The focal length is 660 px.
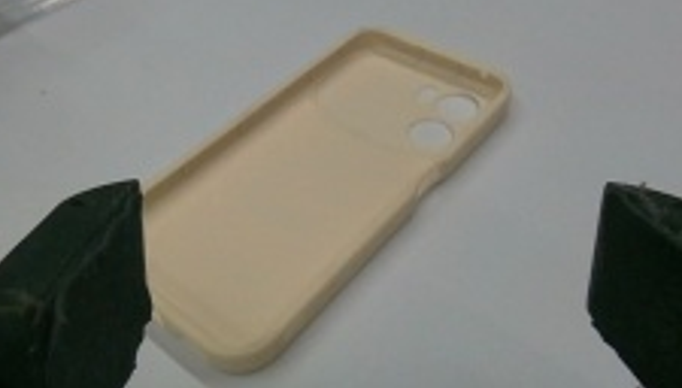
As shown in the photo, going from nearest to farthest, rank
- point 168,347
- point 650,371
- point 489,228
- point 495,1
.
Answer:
point 650,371
point 168,347
point 489,228
point 495,1

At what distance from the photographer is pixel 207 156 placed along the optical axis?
10.04 inches

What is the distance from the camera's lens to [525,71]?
295 millimetres

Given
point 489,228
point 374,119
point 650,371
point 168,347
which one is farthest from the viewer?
point 374,119

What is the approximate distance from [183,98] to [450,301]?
0.149 m

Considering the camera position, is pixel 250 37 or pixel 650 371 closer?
pixel 650 371

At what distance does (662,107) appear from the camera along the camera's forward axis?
27.5 cm

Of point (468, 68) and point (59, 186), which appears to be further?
point (468, 68)

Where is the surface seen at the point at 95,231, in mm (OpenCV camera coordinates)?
(-30, 5, 80)

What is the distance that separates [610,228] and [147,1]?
0.307m

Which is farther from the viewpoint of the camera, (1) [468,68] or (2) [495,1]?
(2) [495,1]

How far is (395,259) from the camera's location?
224mm

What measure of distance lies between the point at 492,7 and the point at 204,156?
0.561 feet

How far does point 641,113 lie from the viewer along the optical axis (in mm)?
274

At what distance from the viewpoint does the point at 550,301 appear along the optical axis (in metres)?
0.211

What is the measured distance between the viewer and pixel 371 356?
0.650 ft

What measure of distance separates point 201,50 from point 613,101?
0.610 feet

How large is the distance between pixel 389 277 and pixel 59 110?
0.544 ft

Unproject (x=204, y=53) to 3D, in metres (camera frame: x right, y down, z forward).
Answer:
(-0.065, -0.067, 0.310)

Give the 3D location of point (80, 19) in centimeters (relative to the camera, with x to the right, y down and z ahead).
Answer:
(-13.5, -9.0, 33.3)

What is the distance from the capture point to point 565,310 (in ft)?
0.684

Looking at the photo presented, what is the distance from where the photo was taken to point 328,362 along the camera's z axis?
0.197 m

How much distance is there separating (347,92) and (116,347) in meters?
0.218
